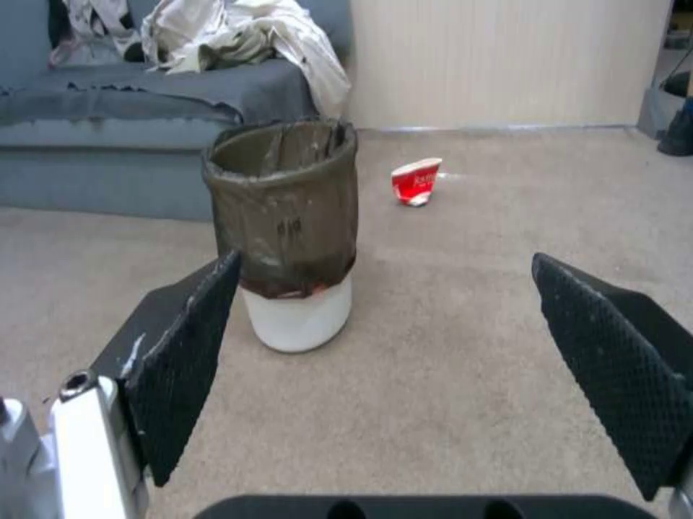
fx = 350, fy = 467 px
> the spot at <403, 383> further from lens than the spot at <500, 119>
no
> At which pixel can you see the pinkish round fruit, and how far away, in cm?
This photo doesn't show any pinkish round fruit.
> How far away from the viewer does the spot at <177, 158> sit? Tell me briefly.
About 95.6cm.
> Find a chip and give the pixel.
I don't see the chip anywhere in the frame.
